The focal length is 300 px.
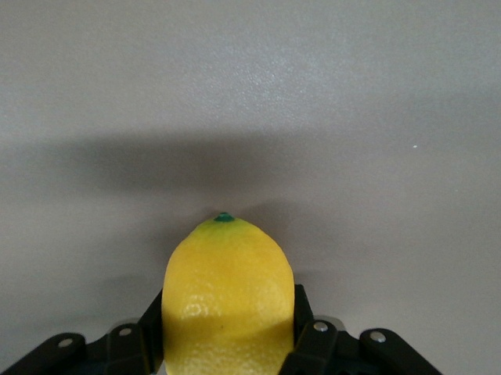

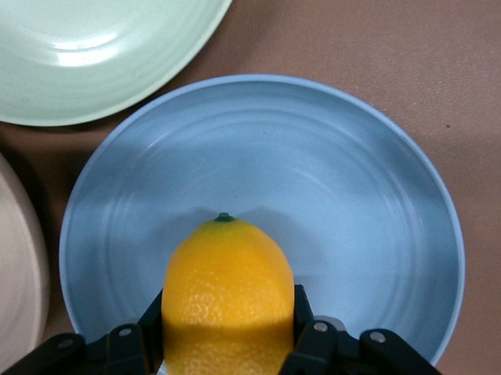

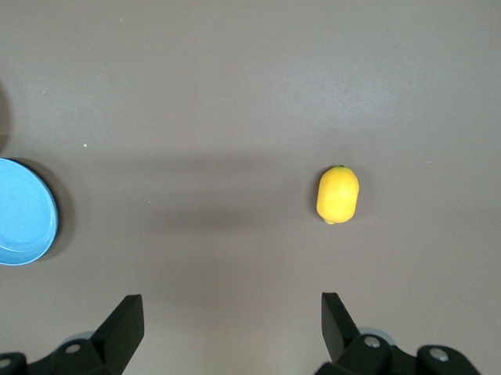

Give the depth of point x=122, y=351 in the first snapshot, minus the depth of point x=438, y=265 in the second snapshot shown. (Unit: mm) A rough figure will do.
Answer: -48
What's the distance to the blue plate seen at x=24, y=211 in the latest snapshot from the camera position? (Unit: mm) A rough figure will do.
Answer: 541
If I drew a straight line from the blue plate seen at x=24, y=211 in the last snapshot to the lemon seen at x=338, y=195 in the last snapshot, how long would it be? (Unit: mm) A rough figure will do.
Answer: 545
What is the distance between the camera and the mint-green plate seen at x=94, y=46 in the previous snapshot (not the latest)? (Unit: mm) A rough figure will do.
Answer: 146
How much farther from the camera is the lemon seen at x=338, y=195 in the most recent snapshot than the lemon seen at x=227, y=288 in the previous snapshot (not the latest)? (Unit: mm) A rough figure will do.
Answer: 326
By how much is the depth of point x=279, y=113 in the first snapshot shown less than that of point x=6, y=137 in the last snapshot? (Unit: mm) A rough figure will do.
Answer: 379
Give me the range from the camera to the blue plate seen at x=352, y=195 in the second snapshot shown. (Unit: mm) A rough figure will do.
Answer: 152
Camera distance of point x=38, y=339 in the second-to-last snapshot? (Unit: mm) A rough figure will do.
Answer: 155
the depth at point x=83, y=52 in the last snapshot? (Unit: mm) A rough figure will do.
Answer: 480
